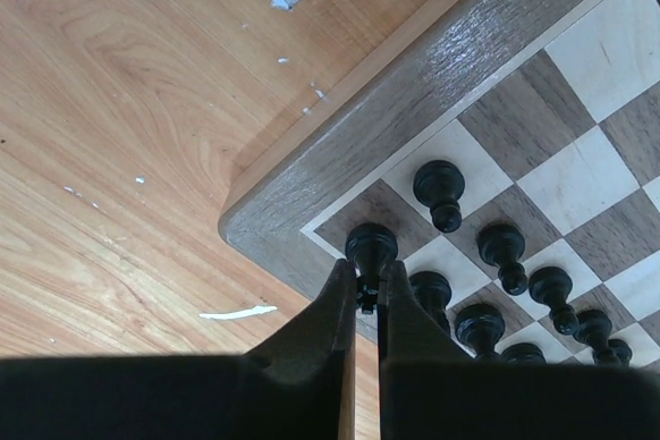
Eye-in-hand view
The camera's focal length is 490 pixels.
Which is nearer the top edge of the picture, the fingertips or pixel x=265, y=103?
Pixel x=265, y=103
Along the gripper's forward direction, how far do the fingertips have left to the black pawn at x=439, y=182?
1.9 cm
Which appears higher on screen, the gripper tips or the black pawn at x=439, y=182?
The black pawn at x=439, y=182
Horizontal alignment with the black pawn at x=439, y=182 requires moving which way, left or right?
Right
